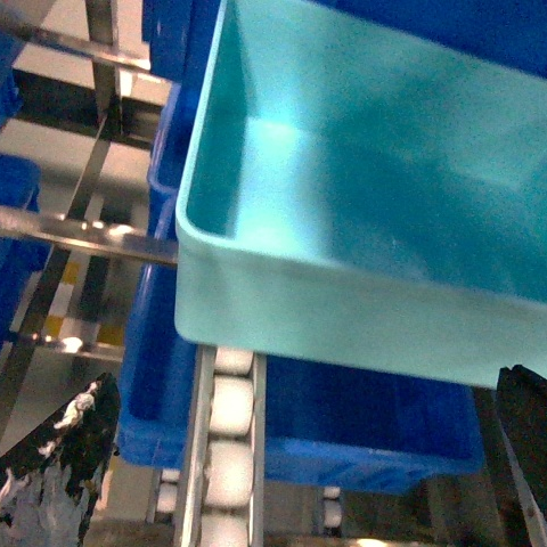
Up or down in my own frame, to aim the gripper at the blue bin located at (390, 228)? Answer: down
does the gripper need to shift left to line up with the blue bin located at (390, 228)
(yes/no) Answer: no
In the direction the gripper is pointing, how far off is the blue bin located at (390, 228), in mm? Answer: 259 mm
